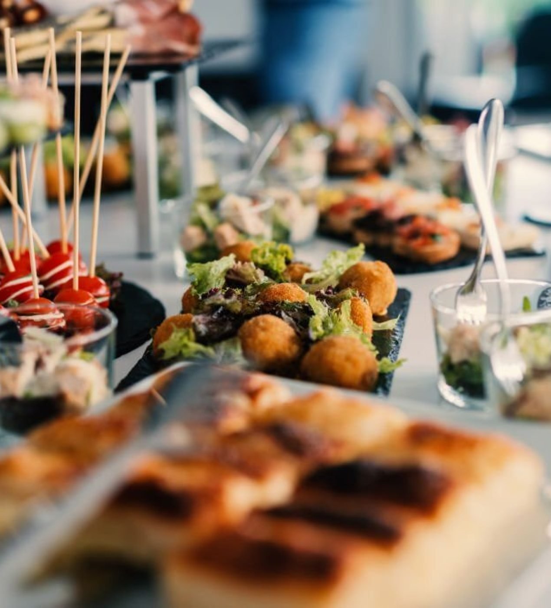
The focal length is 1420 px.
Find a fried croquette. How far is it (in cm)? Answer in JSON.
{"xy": [341, 363], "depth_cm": 73.4}
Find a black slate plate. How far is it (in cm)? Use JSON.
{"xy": [379, 341], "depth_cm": 83.4}
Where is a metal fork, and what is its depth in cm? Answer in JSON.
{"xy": [506, 340], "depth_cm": 68.1}
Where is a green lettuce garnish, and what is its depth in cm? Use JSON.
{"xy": [333, 268], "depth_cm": 89.4}
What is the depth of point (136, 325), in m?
0.871
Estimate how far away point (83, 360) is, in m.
0.691
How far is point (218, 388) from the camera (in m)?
0.645
